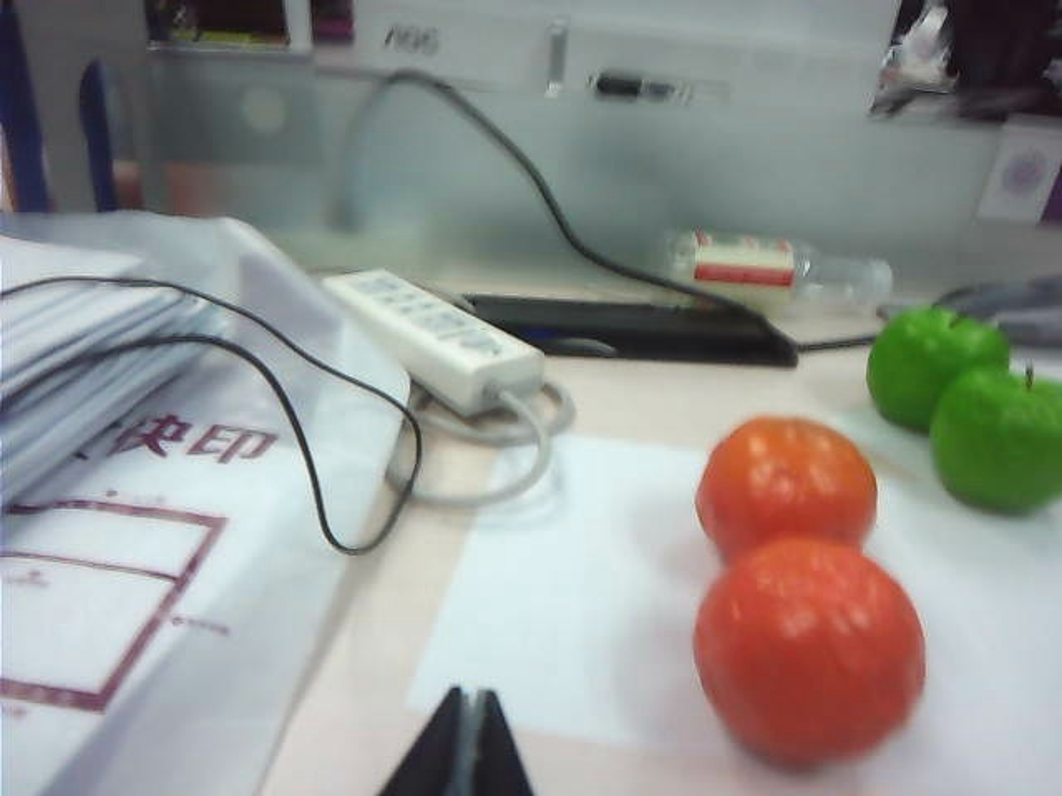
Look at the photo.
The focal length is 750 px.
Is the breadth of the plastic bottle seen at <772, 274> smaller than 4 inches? Yes
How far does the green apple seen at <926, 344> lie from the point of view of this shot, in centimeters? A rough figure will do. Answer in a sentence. The camera sees the green apple seen at <926, 344> at a depth of 46 centimeters.
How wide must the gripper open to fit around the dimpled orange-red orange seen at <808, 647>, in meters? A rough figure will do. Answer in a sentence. From the image, the width of the dimpled orange-red orange seen at <808, 647> is estimated at 0.07 meters.
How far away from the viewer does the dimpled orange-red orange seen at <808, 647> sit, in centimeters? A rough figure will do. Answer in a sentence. The depth of the dimpled orange-red orange seen at <808, 647> is 23 centimeters.
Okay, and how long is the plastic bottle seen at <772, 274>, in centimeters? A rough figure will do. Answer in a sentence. Lengthwise, the plastic bottle seen at <772, 274> comes in at around 20 centimeters.
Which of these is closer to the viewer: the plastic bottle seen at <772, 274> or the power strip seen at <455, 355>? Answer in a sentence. Looking at the plastic bottle seen at <772, 274> and the power strip seen at <455, 355>, what sits nearer the lens is the power strip.
